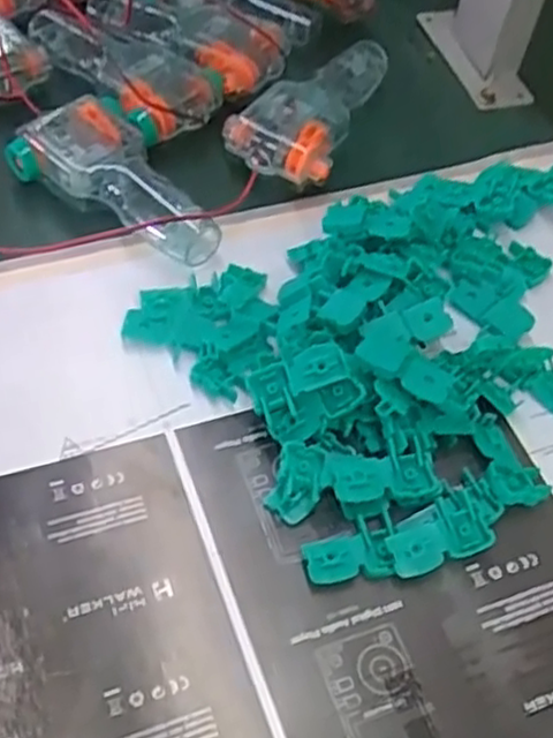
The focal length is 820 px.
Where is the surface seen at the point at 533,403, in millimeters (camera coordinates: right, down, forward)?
(119, 16, 381)

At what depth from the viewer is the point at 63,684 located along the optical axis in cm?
29.3

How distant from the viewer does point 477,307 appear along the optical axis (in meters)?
0.410

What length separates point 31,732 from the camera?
0.928 feet

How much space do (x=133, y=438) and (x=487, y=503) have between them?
6.06 inches

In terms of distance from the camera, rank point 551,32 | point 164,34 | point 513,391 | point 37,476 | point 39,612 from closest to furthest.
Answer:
point 39,612 < point 37,476 < point 513,391 < point 164,34 < point 551,32

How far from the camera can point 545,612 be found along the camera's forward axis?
324 millimetres

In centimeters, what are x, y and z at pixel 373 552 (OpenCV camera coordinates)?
(3.9, 7.4, 32.8)

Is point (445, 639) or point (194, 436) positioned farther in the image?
point (194, 436)

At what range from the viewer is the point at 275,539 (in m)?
0.333

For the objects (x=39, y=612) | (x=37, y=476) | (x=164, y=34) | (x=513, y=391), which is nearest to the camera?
(x=39, y=612)

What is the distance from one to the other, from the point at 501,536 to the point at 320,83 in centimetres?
28.0

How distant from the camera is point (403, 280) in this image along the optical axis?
1.281ft

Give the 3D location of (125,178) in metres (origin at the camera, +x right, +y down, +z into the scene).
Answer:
(-0.076, -0.096, 0.420)

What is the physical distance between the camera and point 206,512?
1.101ft

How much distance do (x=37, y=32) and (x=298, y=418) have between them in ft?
0.982

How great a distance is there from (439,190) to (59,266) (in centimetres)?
20.8

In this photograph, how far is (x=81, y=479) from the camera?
343 millimetres

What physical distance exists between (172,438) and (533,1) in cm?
33.6

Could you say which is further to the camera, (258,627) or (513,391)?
(513,391)

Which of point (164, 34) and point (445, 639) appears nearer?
point (445, 639)

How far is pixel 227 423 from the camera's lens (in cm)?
36.6

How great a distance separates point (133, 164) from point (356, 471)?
0.659 ft
